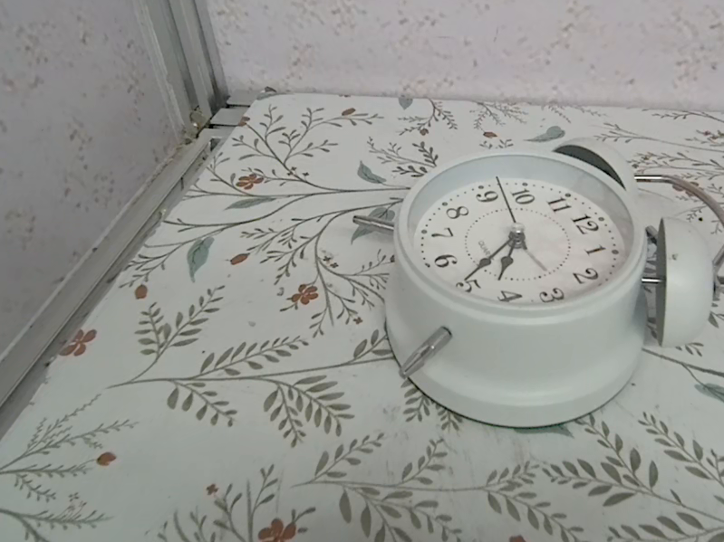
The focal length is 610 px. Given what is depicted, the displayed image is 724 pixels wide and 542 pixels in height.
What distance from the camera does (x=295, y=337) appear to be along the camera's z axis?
0.290 metres

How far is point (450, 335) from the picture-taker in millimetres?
228

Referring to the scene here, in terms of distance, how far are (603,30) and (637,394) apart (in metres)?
0.271

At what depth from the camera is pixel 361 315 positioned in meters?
0.293

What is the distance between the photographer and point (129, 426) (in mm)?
266

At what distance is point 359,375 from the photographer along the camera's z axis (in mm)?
269

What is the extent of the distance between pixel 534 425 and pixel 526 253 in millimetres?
65

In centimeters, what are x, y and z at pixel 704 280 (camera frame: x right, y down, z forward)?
(12.9, 0.3, 21.8)

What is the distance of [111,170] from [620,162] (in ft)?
1.098

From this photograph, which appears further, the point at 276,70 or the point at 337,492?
the point at 276,70

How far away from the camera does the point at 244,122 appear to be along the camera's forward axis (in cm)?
43.9

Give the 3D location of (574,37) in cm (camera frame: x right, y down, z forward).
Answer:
(15.2, -15.7, 41.7)

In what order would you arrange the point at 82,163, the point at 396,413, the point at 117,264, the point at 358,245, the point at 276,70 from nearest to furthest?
1. the point at 396,413
2. the point at 358,245
3. the point at 117,264
4. the point at 82,163
5. the point at 276,70

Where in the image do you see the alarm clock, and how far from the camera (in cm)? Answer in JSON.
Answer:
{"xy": [520, 305], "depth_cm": 21.2}

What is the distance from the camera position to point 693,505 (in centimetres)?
20.8

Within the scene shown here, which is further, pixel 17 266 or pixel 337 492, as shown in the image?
pixel 17 266

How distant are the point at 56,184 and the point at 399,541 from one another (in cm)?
29.6

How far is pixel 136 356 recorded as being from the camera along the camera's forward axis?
0.962 feet
